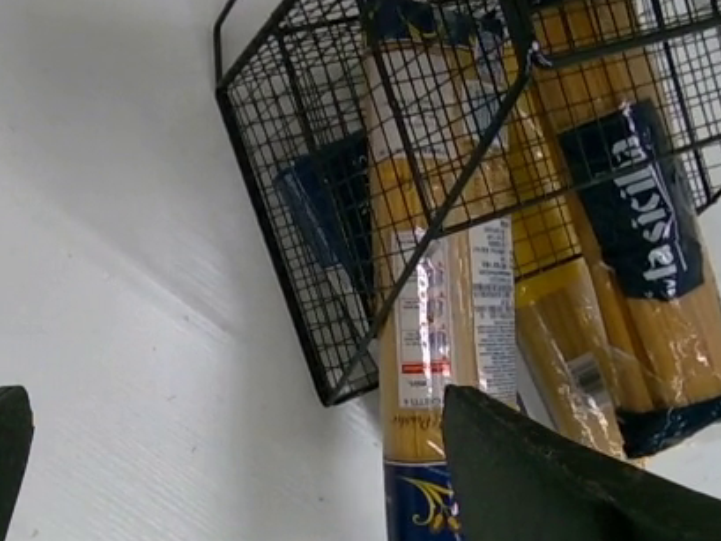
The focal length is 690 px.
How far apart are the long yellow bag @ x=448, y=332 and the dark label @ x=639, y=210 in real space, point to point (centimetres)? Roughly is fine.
Roughly 13 centimeters
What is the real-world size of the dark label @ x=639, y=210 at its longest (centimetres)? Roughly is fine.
Roughly 10 centimeters
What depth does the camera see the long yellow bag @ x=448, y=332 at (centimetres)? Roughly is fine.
Roughly 31 centimeters
